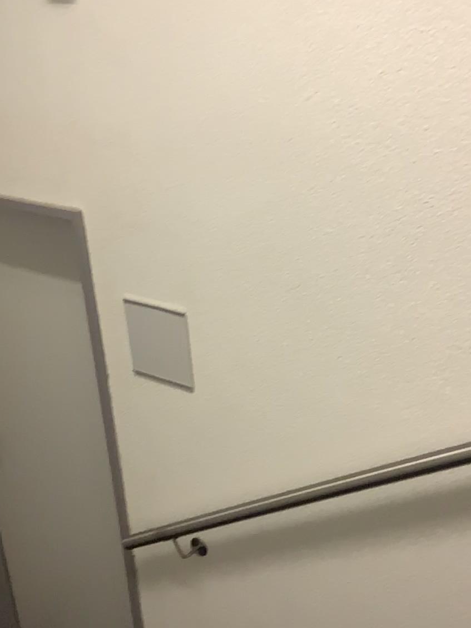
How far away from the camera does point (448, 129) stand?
160 centimetres

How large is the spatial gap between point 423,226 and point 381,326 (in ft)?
0.82

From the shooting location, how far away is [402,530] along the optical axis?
203 cm

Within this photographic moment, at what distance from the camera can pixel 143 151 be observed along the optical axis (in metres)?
2.07

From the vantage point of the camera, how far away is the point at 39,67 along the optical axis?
2187 millimetres

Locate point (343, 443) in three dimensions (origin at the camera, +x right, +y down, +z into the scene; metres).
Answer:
(0.25, 0.30, 2.03)

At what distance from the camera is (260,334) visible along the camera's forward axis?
2061 mm

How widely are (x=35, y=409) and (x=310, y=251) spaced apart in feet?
4.91

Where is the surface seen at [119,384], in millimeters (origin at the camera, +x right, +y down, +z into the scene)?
(-322, 195, 2439)

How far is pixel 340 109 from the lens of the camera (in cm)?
172

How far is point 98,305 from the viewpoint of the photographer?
2383 millimetres

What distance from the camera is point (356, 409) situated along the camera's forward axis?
1972 millimetres

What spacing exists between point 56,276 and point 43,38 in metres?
0.78

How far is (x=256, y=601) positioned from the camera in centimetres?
244

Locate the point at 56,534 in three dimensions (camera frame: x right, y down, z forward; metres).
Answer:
(-0.66, 0.82, 3.25)

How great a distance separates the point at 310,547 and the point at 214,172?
98 cm
